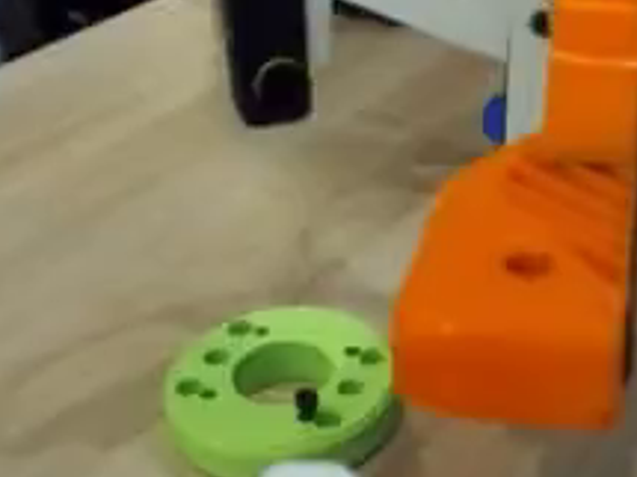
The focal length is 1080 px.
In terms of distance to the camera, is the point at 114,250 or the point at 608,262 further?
the point at 114,250

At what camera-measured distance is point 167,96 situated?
0.693m

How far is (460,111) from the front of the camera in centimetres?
65.0

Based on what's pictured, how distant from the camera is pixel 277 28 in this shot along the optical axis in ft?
1.262

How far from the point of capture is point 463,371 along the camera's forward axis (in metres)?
0.166

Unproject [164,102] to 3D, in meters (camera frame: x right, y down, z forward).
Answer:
(-0.087, -0.079, 0.686)

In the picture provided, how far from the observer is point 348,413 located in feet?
1.315

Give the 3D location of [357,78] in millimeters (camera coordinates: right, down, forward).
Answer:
(26, -99, 699)

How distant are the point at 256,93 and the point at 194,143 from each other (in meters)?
0.245

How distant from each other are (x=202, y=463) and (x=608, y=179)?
242 millimetres

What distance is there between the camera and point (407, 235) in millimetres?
539

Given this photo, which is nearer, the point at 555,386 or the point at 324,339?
the point at 555,386

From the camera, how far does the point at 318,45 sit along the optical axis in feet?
1.282

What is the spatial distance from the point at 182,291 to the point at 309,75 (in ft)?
0.508

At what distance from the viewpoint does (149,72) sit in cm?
72.5

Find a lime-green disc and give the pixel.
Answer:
(282, 383)

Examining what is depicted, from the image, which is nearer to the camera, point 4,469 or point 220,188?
point 4,469

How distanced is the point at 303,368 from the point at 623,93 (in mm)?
253
